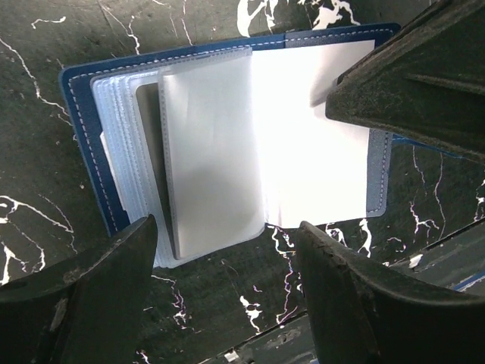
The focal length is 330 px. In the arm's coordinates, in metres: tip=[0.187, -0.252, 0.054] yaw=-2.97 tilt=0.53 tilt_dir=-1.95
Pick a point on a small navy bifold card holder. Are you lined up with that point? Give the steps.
Small navy bifold card holder: pixel (217, 153)
Going straight down, the gripper lands at: (218, 213)
Gap right in the picture ≈ 0.000 m
Gap up in the picture ≈ 0.030 m
Picture right, in the arm's axes = (cos(yaw), sin(yaw)) = (cos(-2.97), sin(-2.97)) = (-0.985, -0.171)
Picture up, in the arm's axes = (-sin(yaw), cos(yaw)) = (0.171, -0.985)
Move = gap right · picture right + gap up · picture up = 0.000 · (-0.985, -0.171) + 0.030 · (0.171, -0.985) = (0.005, -0.030) m
Target = tip + move = (0.187, -0.252) + (0.005, -0.030) = (0.192, -0.282) m
Distance to move = √(0.005² + (-0.030)²) = 0.030 m
Lined up (within 0.02 m)? 0.030 ≥ 0.02, so no
